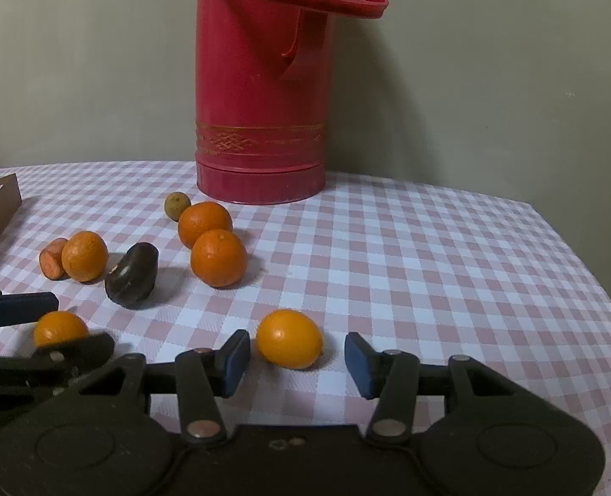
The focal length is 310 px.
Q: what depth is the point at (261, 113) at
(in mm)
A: About 267 mm.
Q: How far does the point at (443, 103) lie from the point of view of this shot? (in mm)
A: About 363 mm.
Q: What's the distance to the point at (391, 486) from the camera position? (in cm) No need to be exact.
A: About 4 cm.
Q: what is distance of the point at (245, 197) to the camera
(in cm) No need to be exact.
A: About 31 cm.
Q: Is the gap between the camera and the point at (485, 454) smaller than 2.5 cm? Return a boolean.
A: False
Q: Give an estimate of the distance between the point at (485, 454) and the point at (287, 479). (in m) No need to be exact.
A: About 0.04 m.
